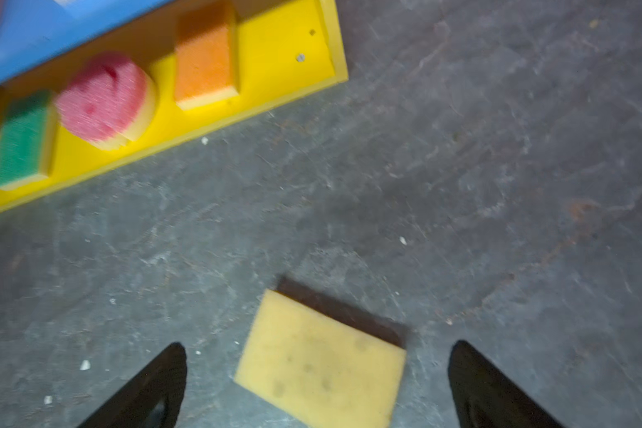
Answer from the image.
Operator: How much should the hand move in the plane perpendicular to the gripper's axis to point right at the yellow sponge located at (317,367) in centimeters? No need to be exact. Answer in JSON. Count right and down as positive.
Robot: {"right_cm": 0, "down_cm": 11}
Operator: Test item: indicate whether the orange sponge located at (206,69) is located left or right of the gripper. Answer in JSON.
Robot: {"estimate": "left"}
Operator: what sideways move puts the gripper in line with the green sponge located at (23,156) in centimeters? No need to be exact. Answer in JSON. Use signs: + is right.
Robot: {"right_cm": -34}
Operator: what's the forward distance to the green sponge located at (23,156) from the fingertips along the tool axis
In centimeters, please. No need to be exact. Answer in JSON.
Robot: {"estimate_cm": 26}
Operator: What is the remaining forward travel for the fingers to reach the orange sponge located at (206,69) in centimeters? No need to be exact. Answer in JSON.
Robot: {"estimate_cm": 26}
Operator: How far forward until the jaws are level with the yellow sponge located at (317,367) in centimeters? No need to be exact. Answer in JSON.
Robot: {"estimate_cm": 7}
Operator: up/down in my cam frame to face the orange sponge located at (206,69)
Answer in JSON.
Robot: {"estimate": "up"}
